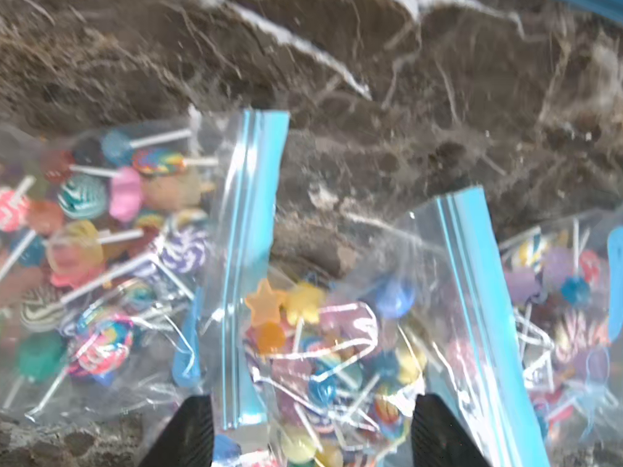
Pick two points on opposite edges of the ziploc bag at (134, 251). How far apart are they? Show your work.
Real size ≈ 13.1 cm
Edges: (125, 126), (146, 407)
Size in pixels = √((146 − 125)² + (407 − 126)²) = 282 px
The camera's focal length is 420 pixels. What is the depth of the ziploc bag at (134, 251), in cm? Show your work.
Depth = focal length × real size ÷ size in pixels = 420 × 13.1 ÷ 282 = 19.5 cm
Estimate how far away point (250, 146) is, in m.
0.188
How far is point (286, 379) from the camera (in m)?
0.209
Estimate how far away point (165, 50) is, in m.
0.201
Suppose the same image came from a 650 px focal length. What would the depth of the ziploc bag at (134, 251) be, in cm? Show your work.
Depth = focal length × real size ÷ size in pixels = 650 × 13.1 ÷ 282 = 30.2 cm
